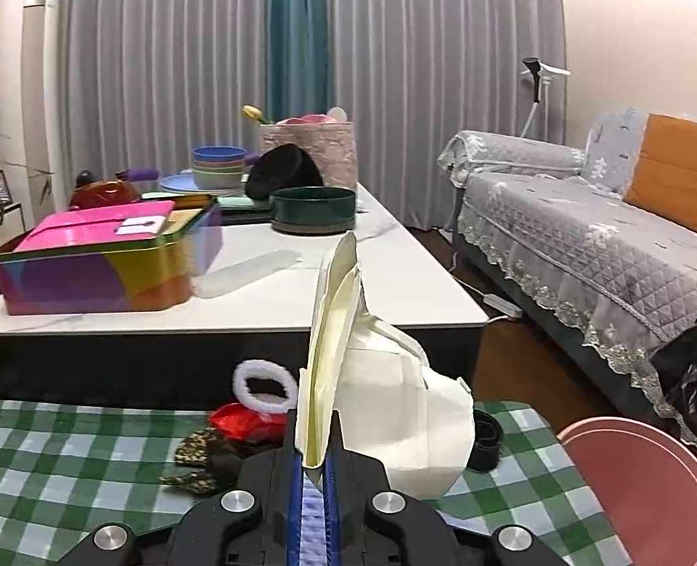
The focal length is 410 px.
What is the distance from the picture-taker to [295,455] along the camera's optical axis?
3.82 inches

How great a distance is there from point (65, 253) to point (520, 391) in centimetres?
98.3

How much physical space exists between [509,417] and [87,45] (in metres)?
2.519

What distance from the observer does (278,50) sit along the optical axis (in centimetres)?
183.0

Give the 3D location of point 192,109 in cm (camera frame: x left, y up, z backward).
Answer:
(79.9, 93.7, -191.8)

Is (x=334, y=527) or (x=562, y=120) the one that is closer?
(x=334, y=527)

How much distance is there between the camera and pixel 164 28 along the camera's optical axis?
1.719m

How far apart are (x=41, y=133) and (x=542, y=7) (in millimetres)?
2837

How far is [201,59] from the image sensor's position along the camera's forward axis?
1.823 metres

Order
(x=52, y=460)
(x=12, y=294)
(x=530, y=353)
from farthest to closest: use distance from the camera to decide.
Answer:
1. (x=530, y=353)
2. (x=12, y=294)
3. (x=52, y=460)

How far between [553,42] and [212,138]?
210.5 centimetres

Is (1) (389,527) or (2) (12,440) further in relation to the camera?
(2) (12,440)

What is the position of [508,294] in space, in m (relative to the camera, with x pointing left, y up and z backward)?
(-0.563, -0.031, -1.359)

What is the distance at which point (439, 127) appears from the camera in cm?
212.7

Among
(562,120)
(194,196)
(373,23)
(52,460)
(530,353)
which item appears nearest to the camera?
(52,460)

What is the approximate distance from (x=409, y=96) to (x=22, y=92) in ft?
6.480

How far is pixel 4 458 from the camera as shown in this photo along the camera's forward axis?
27.5cm

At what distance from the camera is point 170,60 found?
1795 mm

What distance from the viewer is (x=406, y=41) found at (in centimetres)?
193.4

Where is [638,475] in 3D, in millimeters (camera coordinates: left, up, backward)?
(-401, -244, -403)

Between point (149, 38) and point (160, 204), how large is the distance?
1.942 metres

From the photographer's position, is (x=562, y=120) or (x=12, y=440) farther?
(x=562, y=120)

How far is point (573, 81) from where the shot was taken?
1.958 m
